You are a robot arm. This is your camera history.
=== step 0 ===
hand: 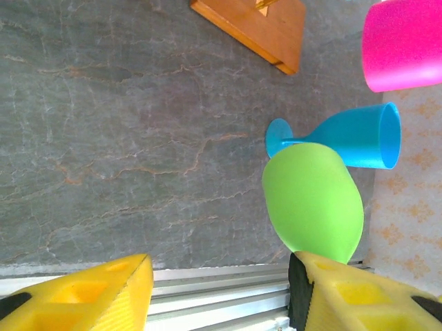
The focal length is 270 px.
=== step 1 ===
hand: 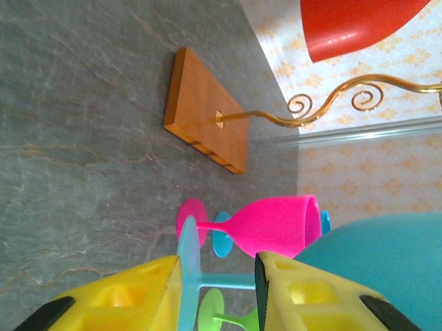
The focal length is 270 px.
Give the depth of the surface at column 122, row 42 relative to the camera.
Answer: 29.8 centimeters
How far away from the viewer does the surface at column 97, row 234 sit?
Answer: 25.3 centimeters
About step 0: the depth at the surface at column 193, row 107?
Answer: 33.9 centimeters
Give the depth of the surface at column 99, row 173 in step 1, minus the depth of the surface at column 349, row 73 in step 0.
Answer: -36.5 centimeters
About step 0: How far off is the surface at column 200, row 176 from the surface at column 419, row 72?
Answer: 24.5 centimeters
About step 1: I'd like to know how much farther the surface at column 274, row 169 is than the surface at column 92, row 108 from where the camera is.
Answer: 46.5 centimeters
